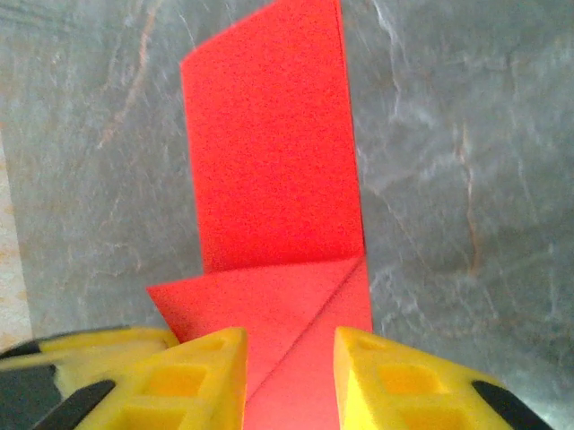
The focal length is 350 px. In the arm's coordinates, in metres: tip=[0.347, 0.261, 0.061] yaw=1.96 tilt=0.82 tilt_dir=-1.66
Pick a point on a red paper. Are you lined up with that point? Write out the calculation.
Red paper: pixel (265, 85)
Where the gripper would land, going straight down: (374, 301)
Offset right in the picture ≈ -0.051 m
Offset up in the picture ≈ 0.082 m
Picture right, in the arm's axes = (cos(yaw), sin(yaw)) = (cos(1.96), sin(1.96)) = (-0.379, 0.925)
Picture up, in the arm's axes = (-sin(yaw), cos(yaw)) = (-0.925, -0.379)
Move = offset right × picture right + offset up × picture up = -0.051 × (-0.379, 0.925) + 0.082 × (-0.925, -0.379) = (-0.057, -0.078) m
Goal = tip + move = (0.347, 0.261) + (-0.057, -0.078) = (0.290, 0.183) m
Length of the move = √((-0.057)² + (-0.078)²) = 0.097 m
Lined up (within 0.02 m)? 0.097 ≥ 0.02, so no
